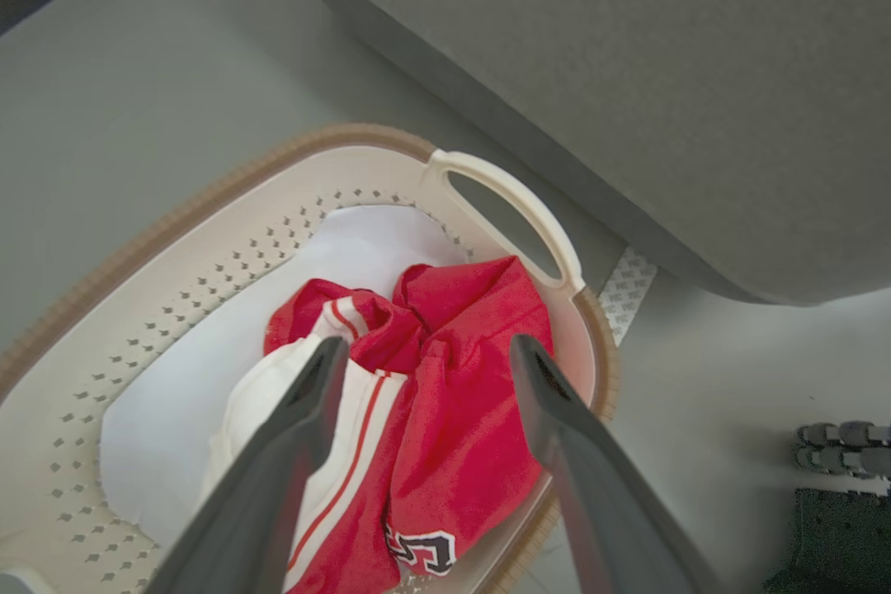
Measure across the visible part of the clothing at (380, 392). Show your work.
Actual size ≈ 14.8 cm
Edges: (367, 290), (404, 563)
Apparent size = √((404 − 367)² + (563 − 290)²) = 275 px
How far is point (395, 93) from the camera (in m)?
0.428
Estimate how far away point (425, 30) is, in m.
0.298
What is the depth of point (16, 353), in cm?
17.1
